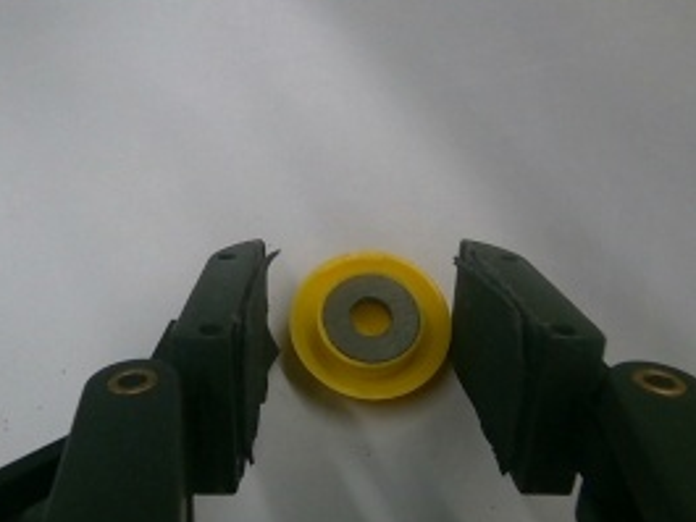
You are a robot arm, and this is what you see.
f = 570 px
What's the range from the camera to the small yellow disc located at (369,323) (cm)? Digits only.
9.4
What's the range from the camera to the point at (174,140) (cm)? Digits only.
13.3
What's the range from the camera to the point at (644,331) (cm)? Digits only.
11.4
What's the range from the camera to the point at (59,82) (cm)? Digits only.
14.1
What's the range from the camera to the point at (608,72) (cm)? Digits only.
15.1
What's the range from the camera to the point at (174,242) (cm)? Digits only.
11.9
